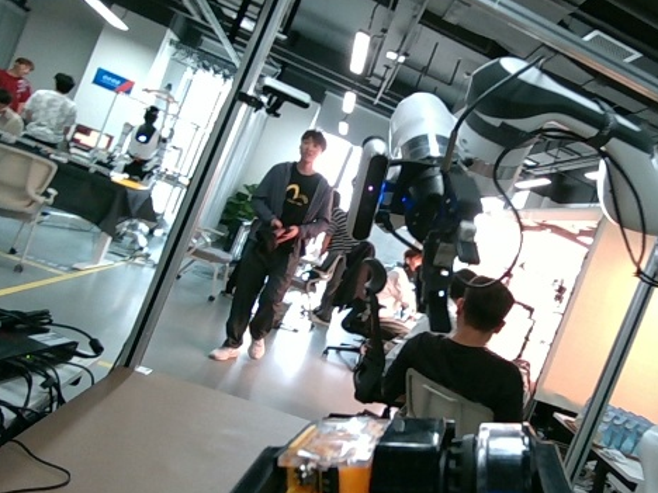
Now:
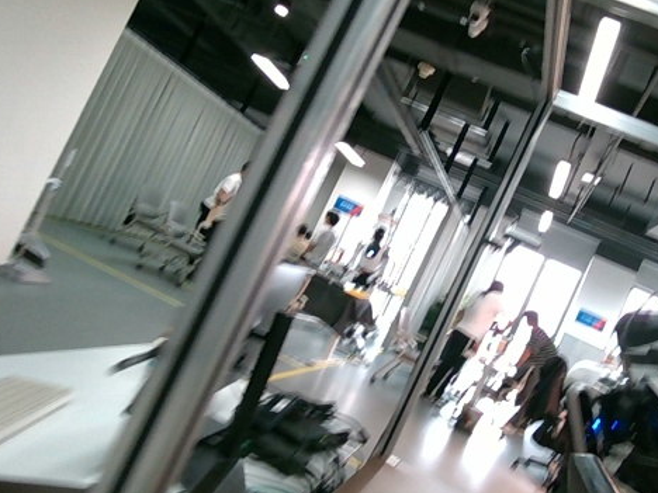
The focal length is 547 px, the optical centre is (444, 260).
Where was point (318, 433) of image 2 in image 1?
[23, 348]
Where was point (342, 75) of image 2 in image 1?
out of view
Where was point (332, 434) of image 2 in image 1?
[48, 348]
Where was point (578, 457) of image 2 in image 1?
on the gripper
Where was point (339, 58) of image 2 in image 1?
out of view
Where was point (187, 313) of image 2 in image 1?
out of view
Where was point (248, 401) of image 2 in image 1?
out of view
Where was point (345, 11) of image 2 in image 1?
out of view
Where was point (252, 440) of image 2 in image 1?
out of view
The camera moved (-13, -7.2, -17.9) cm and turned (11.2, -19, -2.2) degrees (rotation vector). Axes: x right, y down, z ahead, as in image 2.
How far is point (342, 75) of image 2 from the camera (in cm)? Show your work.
Same point in image 1: out of view, so can't triangulate
Estimated depth ≈ 44.0 cm
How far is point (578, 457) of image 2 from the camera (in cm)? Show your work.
Same point in image 1: it moves with the camera, so can't triangulate
Estimated depth ≈ 14.5 cm
